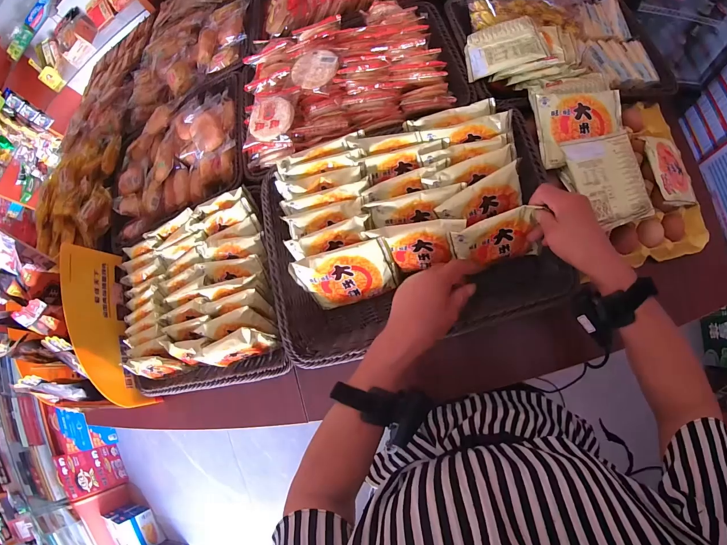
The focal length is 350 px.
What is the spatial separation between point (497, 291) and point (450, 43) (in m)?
0.416

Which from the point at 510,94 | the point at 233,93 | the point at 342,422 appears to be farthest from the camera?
the point at 233,93

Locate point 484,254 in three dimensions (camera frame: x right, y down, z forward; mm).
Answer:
(148, -22, 415)

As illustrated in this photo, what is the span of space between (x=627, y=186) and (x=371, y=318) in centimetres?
39.6

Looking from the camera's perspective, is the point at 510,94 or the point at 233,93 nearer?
the point at 510,94

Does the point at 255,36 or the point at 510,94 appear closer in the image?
the point at 510,94

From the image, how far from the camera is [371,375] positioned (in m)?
0.331

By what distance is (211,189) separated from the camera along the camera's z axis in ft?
1.950

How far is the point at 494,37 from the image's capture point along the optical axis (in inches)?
17.13

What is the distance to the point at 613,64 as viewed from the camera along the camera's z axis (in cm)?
42.4

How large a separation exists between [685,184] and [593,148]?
0.202 metres

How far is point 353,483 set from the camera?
30.0 centimetres

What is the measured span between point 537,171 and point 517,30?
9.67 inches

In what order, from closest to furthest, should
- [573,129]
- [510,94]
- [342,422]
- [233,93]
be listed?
[342,422] < [573,129] < [510,94] < [233,93]

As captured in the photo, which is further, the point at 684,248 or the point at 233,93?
the point at 233,93

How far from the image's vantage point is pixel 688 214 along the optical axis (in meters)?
0.371

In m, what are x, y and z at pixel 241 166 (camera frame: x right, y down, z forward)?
(-0.212, -0.175, 0.556)

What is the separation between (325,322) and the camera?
0.506 m

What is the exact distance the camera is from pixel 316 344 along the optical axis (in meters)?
0.471

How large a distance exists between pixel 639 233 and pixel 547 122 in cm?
22.1

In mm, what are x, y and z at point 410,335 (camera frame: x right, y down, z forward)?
(44, 62, 337)

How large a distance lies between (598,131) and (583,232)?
0.181 meters

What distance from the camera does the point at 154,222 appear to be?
631 mm
